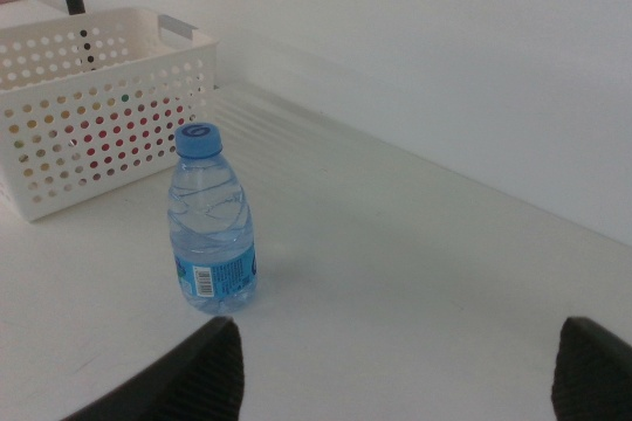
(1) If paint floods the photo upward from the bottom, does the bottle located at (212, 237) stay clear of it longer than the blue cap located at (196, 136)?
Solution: No.
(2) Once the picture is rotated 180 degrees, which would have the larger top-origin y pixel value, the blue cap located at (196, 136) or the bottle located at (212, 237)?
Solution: The blue cap.
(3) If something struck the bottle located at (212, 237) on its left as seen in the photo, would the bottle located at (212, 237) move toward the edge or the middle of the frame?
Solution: The middle.
